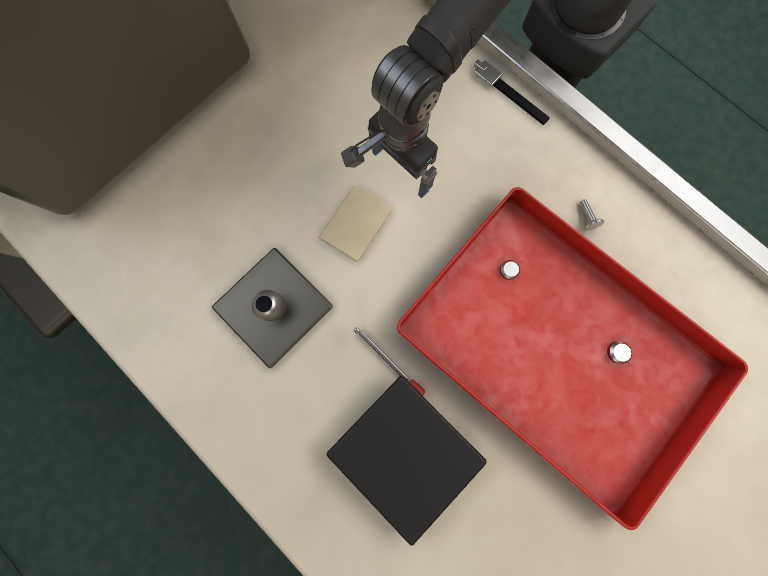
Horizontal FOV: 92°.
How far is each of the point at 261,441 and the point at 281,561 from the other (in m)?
1.08

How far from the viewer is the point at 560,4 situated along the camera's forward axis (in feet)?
2.74

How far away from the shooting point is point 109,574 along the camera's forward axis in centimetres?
146.0

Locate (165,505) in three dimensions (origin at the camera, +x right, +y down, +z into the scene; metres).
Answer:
(-0.883, 0.879, 1.497)

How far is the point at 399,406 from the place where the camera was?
2.241ft

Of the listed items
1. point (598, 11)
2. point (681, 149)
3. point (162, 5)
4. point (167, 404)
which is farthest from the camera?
point (681, 149)

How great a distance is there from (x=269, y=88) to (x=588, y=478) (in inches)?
41.55

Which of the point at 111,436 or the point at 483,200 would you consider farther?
the point at 111,436

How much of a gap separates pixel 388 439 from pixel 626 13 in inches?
42.43

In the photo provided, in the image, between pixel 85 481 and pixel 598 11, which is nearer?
pixel 598 11

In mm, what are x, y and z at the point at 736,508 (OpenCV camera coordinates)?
(670, 419, 704)

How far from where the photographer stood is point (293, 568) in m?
1.46

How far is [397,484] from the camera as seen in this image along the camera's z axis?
0.66 metres

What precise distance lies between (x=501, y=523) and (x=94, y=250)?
1.00 meters

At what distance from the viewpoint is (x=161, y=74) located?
705mm

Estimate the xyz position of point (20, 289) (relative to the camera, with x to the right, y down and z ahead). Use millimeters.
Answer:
(-1243, 5, 1267)

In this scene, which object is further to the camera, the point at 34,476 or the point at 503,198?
the point at 34,476

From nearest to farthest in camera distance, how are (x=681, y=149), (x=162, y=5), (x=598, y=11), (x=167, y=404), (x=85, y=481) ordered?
(x=162, y=5), (x=167, y=404), (x=598, y=11), (x=85, y=481), (x=681, y=149)

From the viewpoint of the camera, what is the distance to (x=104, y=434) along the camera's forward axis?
5.051 ft

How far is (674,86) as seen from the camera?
1756 millimetres

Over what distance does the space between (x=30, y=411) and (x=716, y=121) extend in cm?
330.4

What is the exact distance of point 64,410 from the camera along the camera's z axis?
61.23 inches

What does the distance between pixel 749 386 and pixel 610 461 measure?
0.32 m
